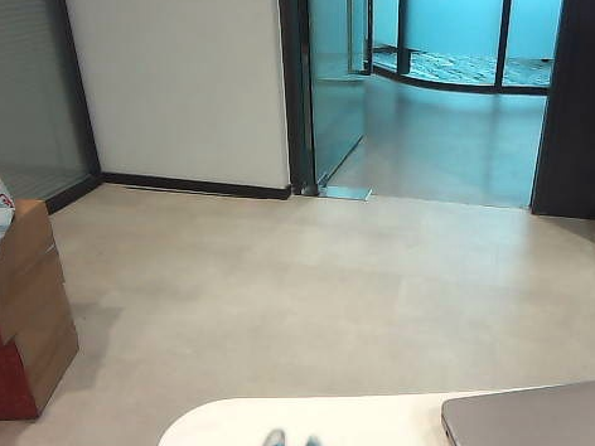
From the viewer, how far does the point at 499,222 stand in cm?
229.6

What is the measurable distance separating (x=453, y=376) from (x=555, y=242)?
92.3 centimetres

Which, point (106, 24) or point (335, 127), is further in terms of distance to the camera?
point (335, 127)

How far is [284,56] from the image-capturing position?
2.382 m

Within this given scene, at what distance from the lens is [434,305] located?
69.53 inches

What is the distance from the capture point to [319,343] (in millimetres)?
1626

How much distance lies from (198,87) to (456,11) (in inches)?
55.49

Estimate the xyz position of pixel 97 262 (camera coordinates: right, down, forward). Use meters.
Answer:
(-0.722, 0.145, 2.158)

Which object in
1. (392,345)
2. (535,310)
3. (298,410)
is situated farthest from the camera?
(535,310)

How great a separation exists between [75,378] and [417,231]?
52.16 inches

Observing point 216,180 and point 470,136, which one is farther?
point 470,136

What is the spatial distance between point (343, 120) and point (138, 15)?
1.078m

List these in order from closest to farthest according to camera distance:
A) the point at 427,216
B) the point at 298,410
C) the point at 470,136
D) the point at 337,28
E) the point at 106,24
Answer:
the point at 298,410, the point at 427,216, the point at 106,24, the point at 337,28, the point at 470,136

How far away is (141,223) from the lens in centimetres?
246.3

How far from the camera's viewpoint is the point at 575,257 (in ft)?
6.550

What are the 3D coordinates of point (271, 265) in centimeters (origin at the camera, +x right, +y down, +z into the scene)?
(-9.2, 15.2, 207.0)

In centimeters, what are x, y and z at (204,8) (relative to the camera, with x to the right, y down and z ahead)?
(-36.9, -86.5, 237.8)

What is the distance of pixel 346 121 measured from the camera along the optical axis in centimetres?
304.0

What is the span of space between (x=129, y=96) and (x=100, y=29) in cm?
29.4

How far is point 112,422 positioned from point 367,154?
2132 millimetres

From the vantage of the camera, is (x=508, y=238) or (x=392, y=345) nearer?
(x=392, y=345)

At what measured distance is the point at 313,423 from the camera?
42.3 cm

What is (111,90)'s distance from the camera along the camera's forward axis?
8.859ft
